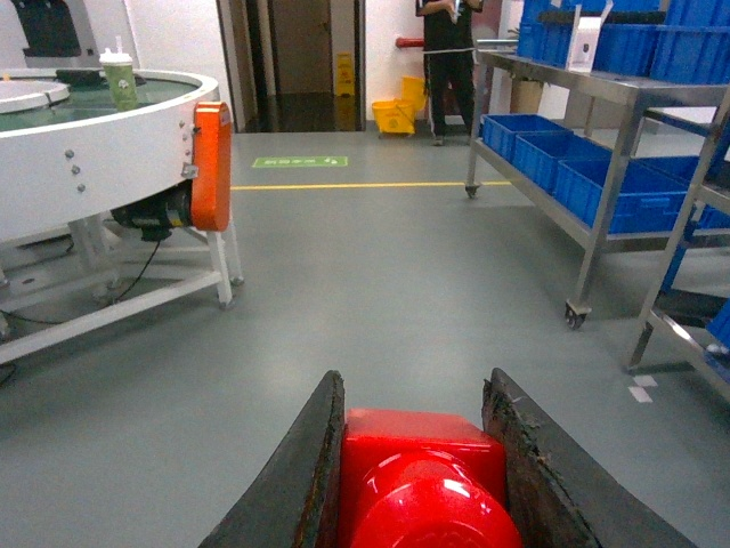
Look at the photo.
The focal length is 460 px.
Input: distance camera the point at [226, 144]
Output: 1613 mm
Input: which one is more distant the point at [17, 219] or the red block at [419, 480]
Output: the point at [17, 219]
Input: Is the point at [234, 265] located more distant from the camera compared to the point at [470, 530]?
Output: yes
